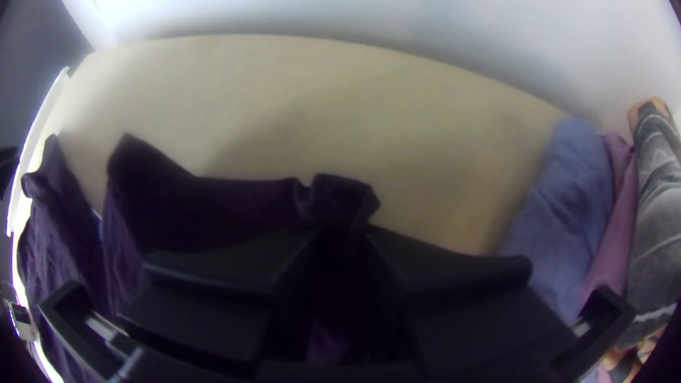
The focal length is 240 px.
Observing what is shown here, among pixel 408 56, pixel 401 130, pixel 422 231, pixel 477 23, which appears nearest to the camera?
pixel 422 231

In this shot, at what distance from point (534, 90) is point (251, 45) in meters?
0.45

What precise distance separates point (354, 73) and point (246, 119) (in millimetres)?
86

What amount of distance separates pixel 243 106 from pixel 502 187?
18.8 cm

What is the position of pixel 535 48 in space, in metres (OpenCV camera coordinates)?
(0.307, -0.180, 0.260)

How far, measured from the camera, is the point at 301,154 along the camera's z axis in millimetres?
148

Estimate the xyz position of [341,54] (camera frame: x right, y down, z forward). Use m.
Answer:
(0.000, -0.089, 0.186)

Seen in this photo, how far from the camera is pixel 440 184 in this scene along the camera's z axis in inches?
5.31

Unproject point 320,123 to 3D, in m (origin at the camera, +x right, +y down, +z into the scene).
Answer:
(-0.014, -0.026, 0.157)

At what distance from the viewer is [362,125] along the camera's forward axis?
0.506 ft

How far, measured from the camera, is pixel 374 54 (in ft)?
0.60

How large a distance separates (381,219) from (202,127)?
5.64 inches

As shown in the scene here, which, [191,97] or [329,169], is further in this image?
[191,97]

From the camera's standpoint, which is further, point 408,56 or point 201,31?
point 201,31

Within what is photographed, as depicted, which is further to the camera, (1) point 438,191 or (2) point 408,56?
(2) point 408,56

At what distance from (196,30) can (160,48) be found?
0.34 meters

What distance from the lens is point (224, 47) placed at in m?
0.20

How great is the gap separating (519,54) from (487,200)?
321 mm

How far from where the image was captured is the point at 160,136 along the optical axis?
16.3 centimetres

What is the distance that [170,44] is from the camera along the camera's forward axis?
22.6 centimetres

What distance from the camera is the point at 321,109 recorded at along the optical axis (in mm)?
161

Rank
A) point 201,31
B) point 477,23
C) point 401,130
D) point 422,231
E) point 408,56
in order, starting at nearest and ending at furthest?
point 422,231, point 401,130, point 408,56, point 477,23, point 201,31

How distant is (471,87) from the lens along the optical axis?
0.17 m
